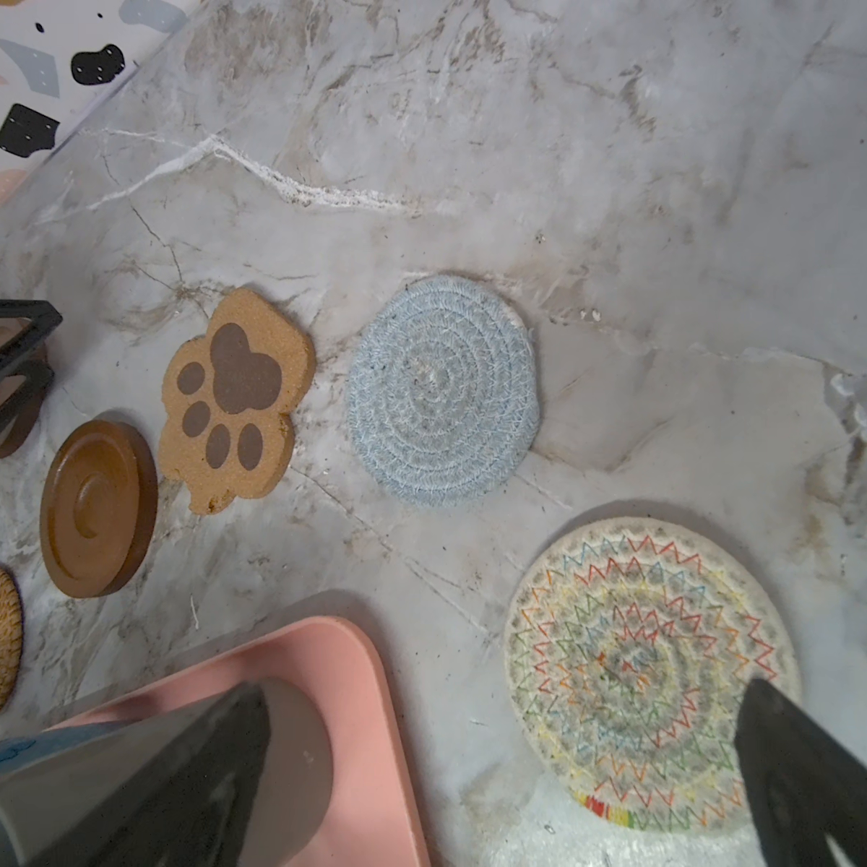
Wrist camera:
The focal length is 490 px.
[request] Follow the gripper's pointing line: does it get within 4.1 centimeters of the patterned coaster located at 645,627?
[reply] no
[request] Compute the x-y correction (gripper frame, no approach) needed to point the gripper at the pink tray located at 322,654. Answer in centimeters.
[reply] left by 9.0 centimeters; down by 11.2 centimeters
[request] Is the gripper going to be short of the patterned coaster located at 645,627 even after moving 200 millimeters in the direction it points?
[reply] no
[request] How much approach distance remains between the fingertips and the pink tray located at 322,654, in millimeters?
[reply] 105 millimeters
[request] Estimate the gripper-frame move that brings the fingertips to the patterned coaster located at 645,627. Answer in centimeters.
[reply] right by 5.3 centimeters; down by 5.7 centimeters; forward by 7.2 centimeters
